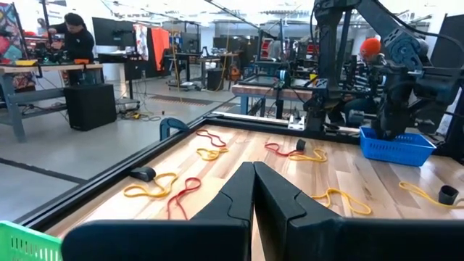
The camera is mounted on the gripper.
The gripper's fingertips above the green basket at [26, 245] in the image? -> yes
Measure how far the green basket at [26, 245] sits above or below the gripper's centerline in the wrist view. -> down: 5.5 in
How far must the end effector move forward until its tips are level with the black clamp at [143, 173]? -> 11.8 in
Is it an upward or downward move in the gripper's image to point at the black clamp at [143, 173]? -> down
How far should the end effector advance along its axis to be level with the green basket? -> 3.6 in
